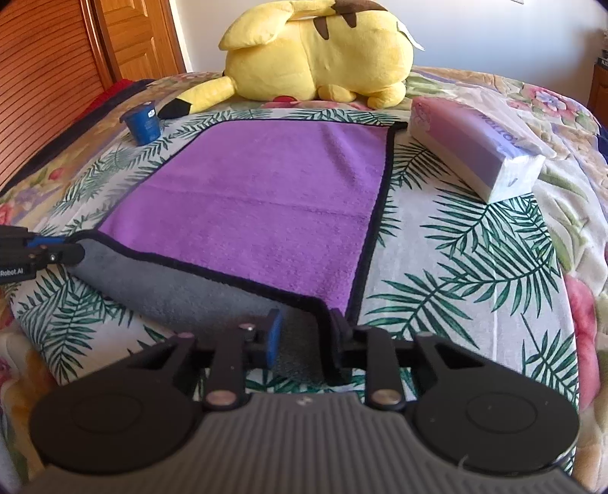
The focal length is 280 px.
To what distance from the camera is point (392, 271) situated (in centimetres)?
19.5

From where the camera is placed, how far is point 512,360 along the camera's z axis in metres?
0.136

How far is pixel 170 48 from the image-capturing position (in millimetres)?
1308

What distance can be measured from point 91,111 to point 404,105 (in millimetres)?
862

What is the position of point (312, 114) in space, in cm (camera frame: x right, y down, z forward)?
(0.9, -20.6, 39.5)

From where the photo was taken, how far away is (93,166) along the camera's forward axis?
39.2cm

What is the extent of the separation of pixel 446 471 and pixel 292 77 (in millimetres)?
559

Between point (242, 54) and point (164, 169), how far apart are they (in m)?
0.301

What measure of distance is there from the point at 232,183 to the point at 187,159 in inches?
4.22

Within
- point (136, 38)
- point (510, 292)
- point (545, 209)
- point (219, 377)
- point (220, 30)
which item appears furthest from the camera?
point (220, 30)

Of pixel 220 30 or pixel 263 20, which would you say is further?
pixel 220 30

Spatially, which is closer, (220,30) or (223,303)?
(223,303)

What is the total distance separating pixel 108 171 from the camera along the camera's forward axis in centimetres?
37.4

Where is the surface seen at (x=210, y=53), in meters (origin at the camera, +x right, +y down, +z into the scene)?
(-0.620, -1.275, 1.422)

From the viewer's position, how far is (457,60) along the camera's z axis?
3.404 feet

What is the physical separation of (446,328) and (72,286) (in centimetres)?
33.2

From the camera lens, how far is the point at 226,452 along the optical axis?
0.039 metres

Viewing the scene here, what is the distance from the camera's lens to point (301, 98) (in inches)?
19.28

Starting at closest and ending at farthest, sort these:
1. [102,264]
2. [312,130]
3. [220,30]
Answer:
[102,264], [312,130], [220,30]

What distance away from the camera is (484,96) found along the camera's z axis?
0.237 meters

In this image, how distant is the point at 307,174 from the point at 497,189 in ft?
0.626

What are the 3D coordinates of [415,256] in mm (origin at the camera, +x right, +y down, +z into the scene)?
(82, 5, 202)

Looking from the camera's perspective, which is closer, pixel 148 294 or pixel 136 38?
pixel 148 294
